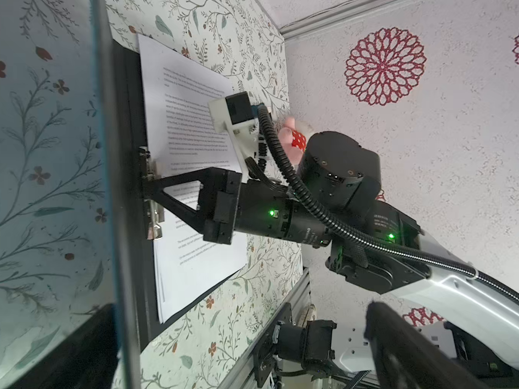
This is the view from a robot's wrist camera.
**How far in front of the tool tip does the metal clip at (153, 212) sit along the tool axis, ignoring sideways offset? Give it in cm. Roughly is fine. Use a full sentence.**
Depth-wise, along the approach, the metal clip at (153, 212) lies in front of the fingers by 19cm.

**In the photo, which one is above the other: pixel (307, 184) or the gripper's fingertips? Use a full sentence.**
In the photo, pixel (307, 184) is above the gripper's fingertips.

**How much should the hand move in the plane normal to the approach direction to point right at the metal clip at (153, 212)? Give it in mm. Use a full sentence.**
The in-plane displacement from the gripper axis to the metal clip at (153, 212) amounts to 108mm to the left and 88mm down.

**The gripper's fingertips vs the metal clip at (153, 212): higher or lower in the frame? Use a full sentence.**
In the frame, the gripper's fingertips appear lower than the metal clip at (153, 212).

